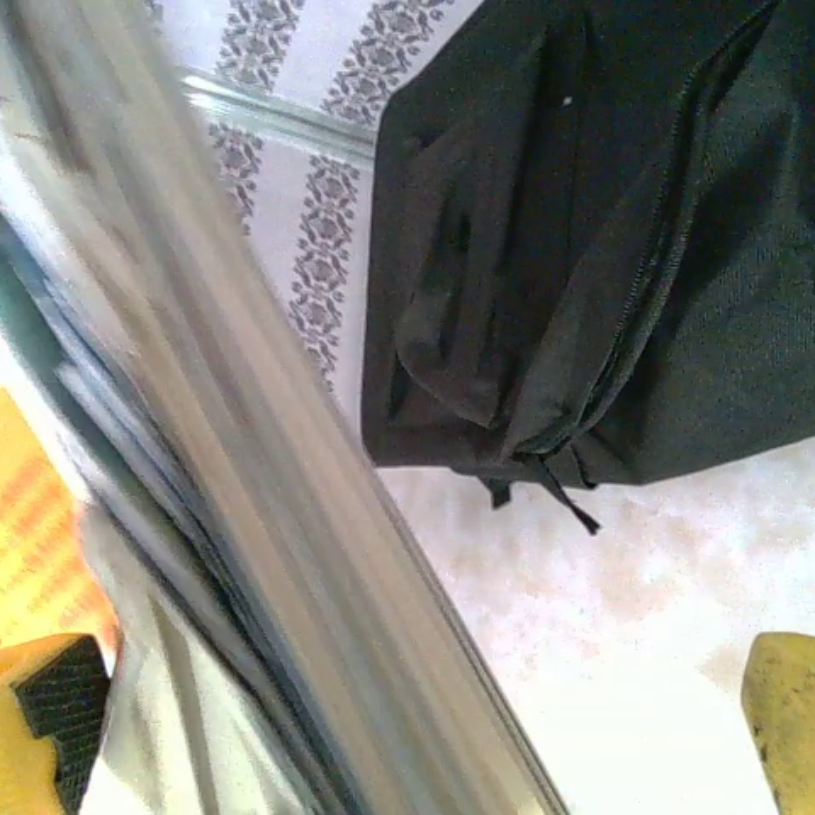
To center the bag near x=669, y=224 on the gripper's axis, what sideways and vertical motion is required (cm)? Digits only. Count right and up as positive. [7.6, 3.6]
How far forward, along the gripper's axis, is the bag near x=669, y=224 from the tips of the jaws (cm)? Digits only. 14.1
